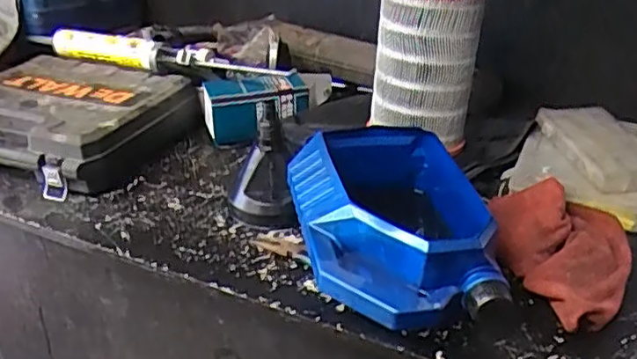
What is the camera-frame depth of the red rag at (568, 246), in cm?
78.3
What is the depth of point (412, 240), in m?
0.718
